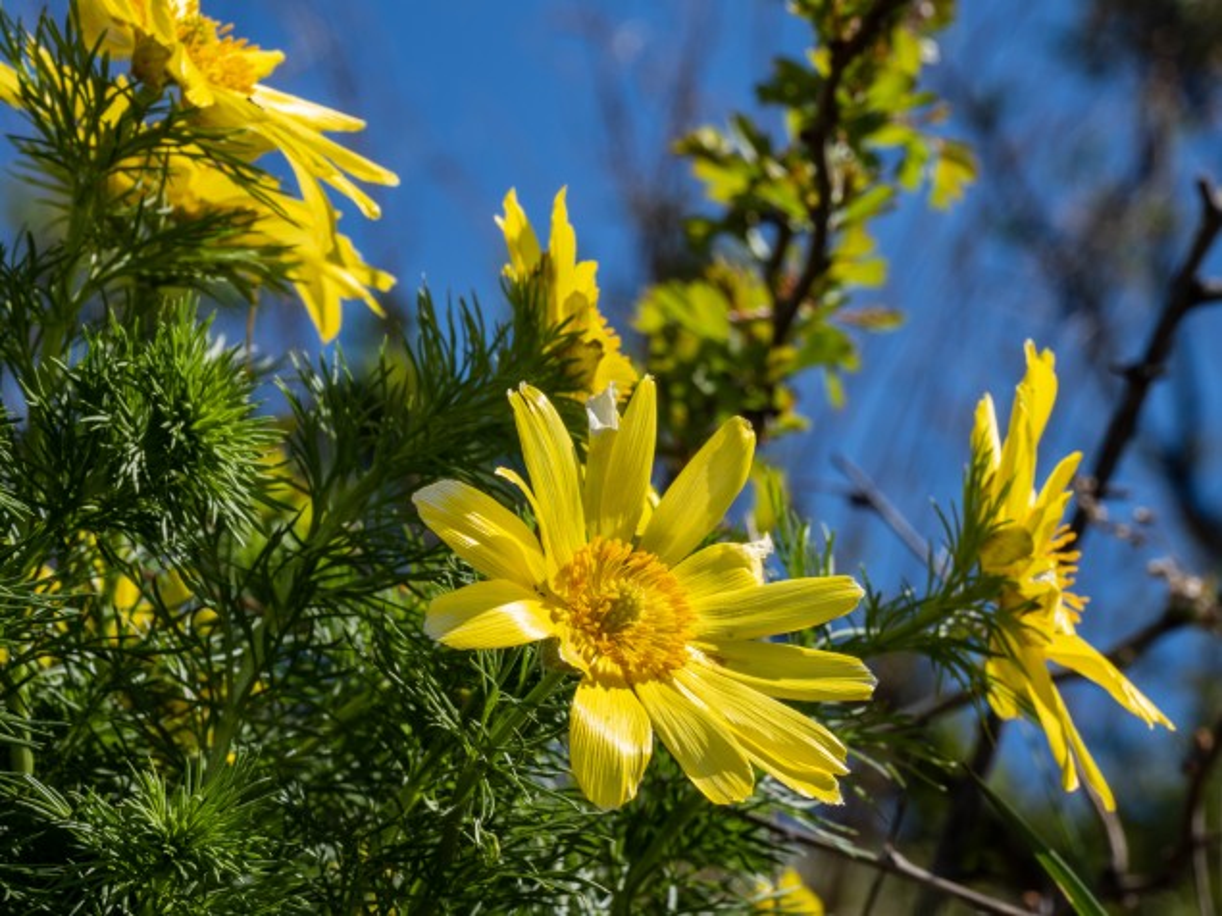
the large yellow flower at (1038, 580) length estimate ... 58 mm
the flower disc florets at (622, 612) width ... 18 mm
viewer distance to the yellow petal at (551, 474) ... 258 mm
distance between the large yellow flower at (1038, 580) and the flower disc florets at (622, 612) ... 67 mm
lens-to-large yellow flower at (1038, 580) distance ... 296 mm
